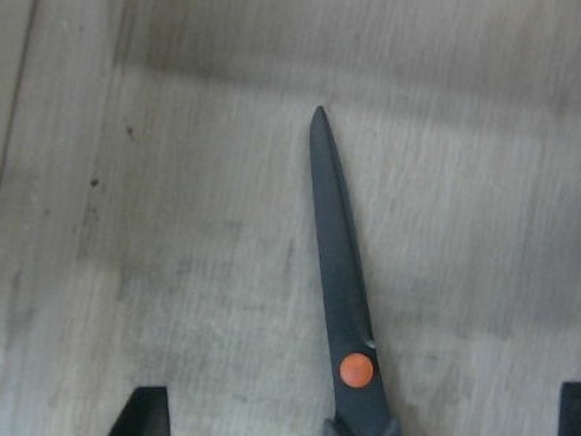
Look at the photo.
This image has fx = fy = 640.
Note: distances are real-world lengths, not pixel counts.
> I'm wondering how far the spot at pixel (389,218) is from the spot at pixel (198,94).
7.0 centimetres
> how far is the spot at pixel (105,213) from the spot at pixel (372,15) in real life
10.3 centimetres
> What is the depth value of the spot at pixel (548,378)?
19.2 centimetres
> Depth reading at the spot at pixel (105,213)?
19.7 centimetres
> depth from camera for the spot at pixel (372,15)
19.8 centimetres
